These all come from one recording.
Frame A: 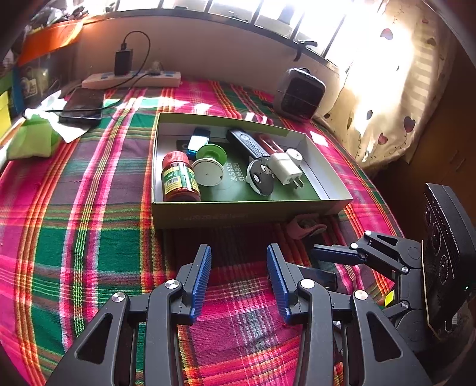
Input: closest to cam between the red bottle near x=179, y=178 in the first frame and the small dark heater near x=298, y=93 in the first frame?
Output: I'd say the red bottle.
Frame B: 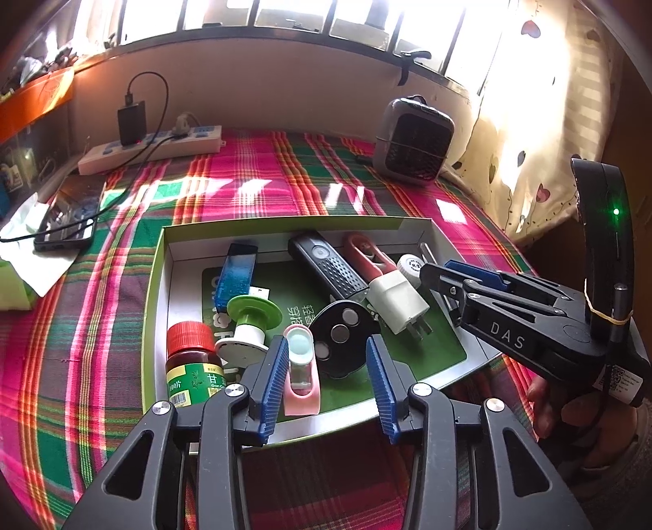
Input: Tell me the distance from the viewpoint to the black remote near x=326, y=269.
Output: The black remote near x=326, y=269 sits about 172 mm away.
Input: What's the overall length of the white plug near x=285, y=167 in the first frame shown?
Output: Maybe 54 mm.
